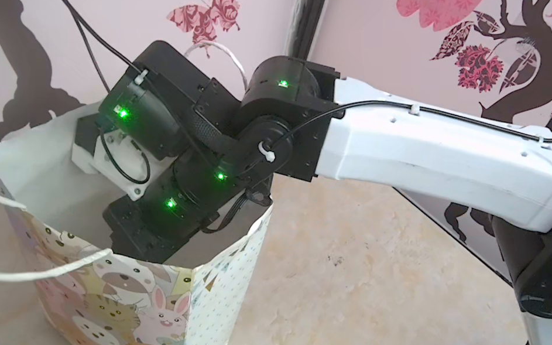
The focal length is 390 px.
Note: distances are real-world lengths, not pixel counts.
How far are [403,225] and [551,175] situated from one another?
0.532 m

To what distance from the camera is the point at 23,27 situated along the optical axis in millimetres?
571

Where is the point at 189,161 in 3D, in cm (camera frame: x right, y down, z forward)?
(-6.9, -0.8, 31.3)

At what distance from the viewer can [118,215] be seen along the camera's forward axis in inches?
13.15

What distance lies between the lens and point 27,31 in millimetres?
577

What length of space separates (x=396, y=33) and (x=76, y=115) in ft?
2.210

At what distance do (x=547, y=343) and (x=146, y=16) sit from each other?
0.715 m

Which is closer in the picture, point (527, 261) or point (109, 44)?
point (527, 261)

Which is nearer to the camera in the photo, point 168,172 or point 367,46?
point 168,172

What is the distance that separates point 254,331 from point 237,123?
0.363 m

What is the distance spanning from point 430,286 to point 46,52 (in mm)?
733

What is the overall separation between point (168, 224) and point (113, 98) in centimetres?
11.1

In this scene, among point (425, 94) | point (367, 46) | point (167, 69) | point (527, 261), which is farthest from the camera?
point (367, 46)

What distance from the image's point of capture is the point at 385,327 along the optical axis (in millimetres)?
610

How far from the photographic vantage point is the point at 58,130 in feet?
1.237

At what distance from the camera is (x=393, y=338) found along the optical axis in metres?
0.600

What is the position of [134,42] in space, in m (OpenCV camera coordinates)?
(-0.256, -0.220, 0.712)

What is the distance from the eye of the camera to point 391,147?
0.905ft

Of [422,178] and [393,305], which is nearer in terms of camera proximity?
[422,178]

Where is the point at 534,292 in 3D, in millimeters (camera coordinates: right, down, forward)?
(202, 88, 307)

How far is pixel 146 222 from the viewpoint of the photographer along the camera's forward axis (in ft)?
1.137

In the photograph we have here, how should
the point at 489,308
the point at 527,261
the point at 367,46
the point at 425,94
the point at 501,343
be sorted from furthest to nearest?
the point at 367,46 > the point at 425,94 > the point at 489,308 > the point at 501,343 > the point at 527,261

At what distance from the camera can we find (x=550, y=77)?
662 mm
